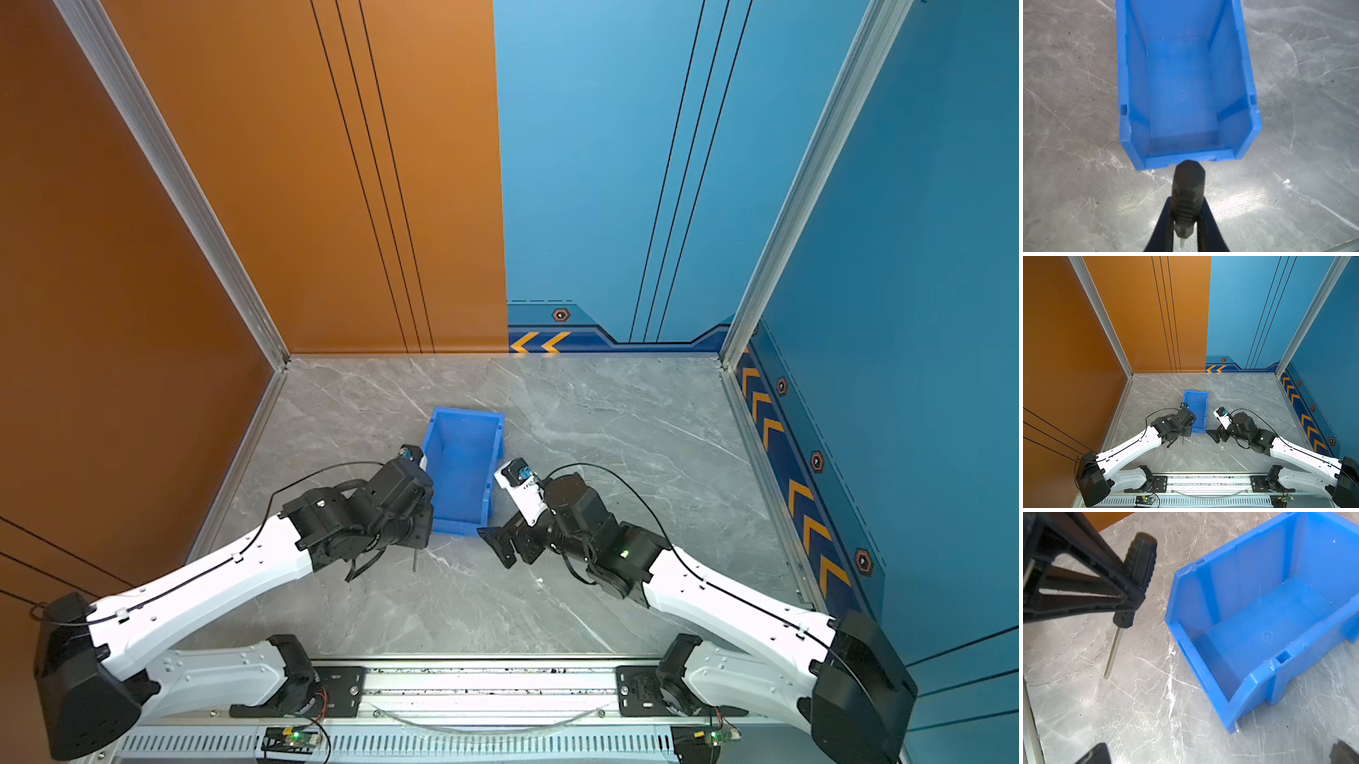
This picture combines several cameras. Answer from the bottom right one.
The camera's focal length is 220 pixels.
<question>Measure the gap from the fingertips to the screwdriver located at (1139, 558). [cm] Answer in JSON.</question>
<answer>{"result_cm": 13.0}</answer>
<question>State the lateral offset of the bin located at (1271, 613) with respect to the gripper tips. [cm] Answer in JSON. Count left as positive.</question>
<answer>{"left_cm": -8.1}</answer>
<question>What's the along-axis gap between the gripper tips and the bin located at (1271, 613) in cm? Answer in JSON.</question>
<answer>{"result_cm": 25.1}</answer>
